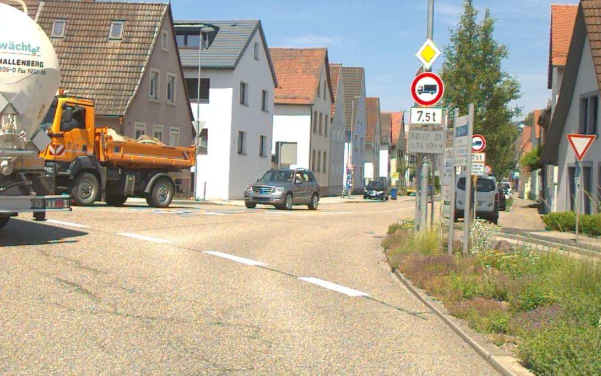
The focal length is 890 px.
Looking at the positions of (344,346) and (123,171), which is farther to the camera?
(123,171)

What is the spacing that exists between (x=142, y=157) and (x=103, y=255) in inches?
558

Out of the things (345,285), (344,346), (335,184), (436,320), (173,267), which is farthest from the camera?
(335,184)

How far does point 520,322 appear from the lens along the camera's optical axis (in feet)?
26.2

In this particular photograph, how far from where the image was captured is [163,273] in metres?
11.5

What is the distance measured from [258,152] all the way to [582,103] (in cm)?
2450

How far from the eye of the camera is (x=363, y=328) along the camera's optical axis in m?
8.38

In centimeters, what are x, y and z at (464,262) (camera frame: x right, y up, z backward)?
(219, -95, -1217)

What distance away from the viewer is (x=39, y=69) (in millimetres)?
13769

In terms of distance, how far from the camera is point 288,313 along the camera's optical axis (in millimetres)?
8904

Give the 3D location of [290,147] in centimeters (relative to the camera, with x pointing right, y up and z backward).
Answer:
(-65, 253, -5866)

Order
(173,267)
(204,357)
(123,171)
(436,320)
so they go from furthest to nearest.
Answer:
(123,171)
(173,267)
(436,320)
(204,357)

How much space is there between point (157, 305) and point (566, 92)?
34.2 m

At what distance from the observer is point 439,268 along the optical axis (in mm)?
11957

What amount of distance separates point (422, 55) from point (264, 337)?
980 centimetres

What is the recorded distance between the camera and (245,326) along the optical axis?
8224 millimetres

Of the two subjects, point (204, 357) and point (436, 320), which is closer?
point (204, 357)

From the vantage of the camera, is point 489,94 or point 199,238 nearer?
point 199,238

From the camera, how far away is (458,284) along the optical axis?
10117mm

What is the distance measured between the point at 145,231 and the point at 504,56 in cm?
2121

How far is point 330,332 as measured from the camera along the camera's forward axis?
8.24 metres

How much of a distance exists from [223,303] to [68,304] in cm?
165

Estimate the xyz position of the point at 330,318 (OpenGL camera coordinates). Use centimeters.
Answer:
(29, -120, -870)
